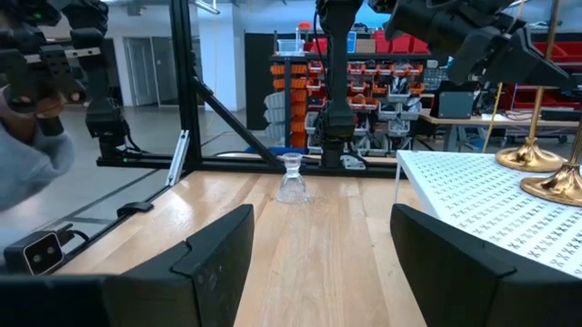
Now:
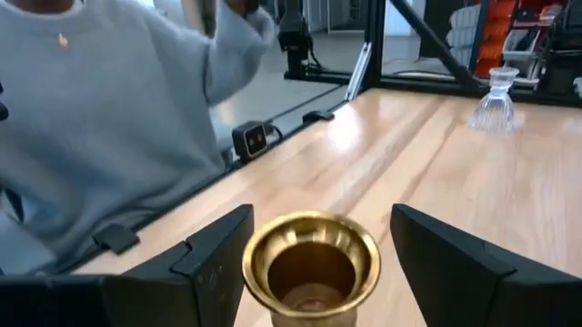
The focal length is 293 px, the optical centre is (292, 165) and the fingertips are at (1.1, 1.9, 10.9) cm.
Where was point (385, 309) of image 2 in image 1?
out of view
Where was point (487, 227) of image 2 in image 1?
[291, 297]
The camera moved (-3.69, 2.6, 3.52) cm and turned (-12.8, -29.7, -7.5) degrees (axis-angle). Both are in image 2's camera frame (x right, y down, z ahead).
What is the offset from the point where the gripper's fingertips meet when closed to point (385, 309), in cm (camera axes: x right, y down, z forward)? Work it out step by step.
Same point in image 1: out of view, so can't triangulate
Estimated depth ≈ 22.8 cm
Right of the camera = (x - centre x) · depth / focal length = (385 - 292) · 22.8 / 293 = 7.2 cm
Down from the camera = (y - centre y) · depth / focal length = (309 - 165) · 22.8 / 293 = 11.2 cm
From the fingertips = (right, down, depth) - fingertips = (7.2, 11.2, 22.8) - (1.1, 1.9, 10.9) = (6.1, 9.3, 11.9) cm
Would the fingertips close on that exact spot? no
